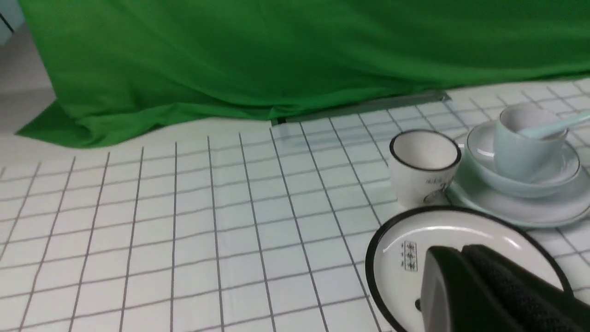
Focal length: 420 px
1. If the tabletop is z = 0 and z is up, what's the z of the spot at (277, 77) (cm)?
Measured up from the tabletop, the spot at (277, 77) is at 5.4 centimetres.
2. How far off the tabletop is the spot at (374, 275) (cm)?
The spot at (374, 275) is 2.2 centimetres above the tabletop.
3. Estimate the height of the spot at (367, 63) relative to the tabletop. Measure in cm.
Measured up from the tabletop, the spot at (367, 63) is at 6.4 centimetres.
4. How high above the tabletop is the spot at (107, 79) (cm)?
The spot at (107, 79) is 7.4 centimetres above the tabletop.
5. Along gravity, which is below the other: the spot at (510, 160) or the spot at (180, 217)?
Of the spot at (510, 160) and the spot at (180, 217), the spot at (180, 217) is lower.
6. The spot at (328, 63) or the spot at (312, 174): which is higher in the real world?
The one that's higher is the spot at (328, 63).
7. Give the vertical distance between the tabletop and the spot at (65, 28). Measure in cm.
Measured up from the tabletop, the spot at (65, 28) is at 15.1 centimetres.
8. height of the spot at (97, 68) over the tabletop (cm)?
Measured up from the tabletop, the spot at (97, 68) is at 9.2 centimetres.
